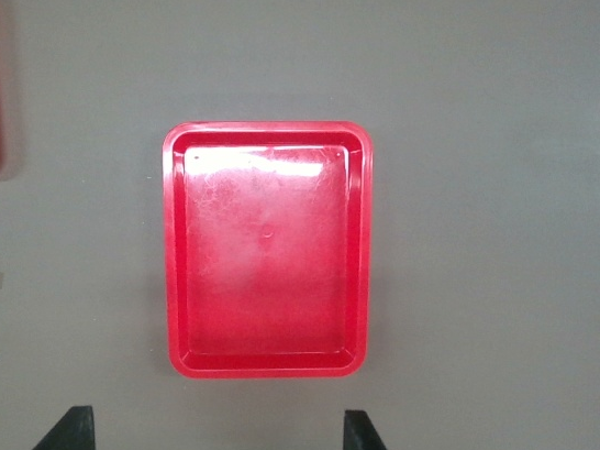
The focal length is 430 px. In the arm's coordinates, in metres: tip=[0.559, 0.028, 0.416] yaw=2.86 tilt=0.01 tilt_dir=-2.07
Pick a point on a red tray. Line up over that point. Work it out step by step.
Red tray: at (266, 198)
Going straight down, the gripper lands at: (239, 276)
Offset right in the image ≈ 0.038 m
Offset up in the image ≈ 0.104 m
Image right, in the arm's axes = (cos(yaw), sin(yaw)) = (cos(2.86), sin(2.86)) = (-0.961, 0.278)
Image up, in the arm's axes = (-sin(yaw), cos(yaw)) = (-0.278, -0.961)
Move = offset right × image right + offset up × image up = 0.038 × (-0.961, 0.278) + 0.104 × (-0.278, -0.961) = (-0.065, -0.089) m
New position = tip + move = (0.559, 0.028) + (-0.065, -0.089) = (0.494, -0.061) m
Length of the move = √((-0.065)² + (-0.089)²) = 0.110 m
Lined up before moving (within 0.02 m)? 0.110 ≥ 0.02, so no
